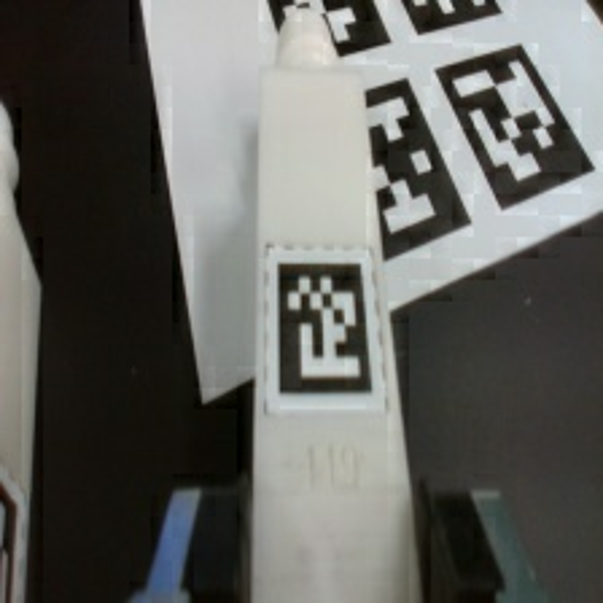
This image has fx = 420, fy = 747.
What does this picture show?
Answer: It shows a pale, narrow piece with a black-and-white square-patterned marker on it, seen from above between the gripper's fingers, with a sheet of similar markers behind it.
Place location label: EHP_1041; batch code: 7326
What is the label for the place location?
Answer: The place location label is EHP_1041.
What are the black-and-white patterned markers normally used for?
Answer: They are normally used to let a camera identify things and work out their position and orientation.
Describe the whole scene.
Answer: A long off-white piece with a rounded tip and a printed marker label lies in the middle of the view, between two blurry gripper fingers. Behind it, a white sheet printed with black-and-white markers rests on a dark surface. Part of another pale piece is visible at the left edge.
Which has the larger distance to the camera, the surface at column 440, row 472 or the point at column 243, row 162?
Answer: The point at column 243, row 162
